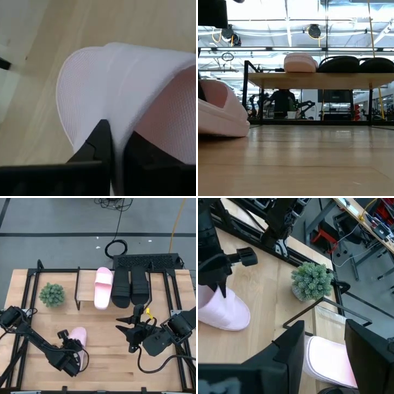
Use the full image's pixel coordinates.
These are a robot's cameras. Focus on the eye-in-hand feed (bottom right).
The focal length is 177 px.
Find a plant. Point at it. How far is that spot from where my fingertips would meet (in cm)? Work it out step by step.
Where the fingertips would meet: at (323, 326), depth ~ 10.9 cm
Plant: at (311, 279), depth ~ 55.1 cm
Ahead = object depth - fingertip depth = 55.1 - 10.9 = 44.2 cm
Right of the fingertips ~ 0.5 cm
Down from the fingertips ~ -7.1 cm
Total distance = sqrt(ahead**2 + right**2 + down**2) = sqrt(44.2**2 + 0.5**2 + (-7.1)**2) = 44.8 cm
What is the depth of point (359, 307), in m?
2.71
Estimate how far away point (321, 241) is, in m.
2.65
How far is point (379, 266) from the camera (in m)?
4.34
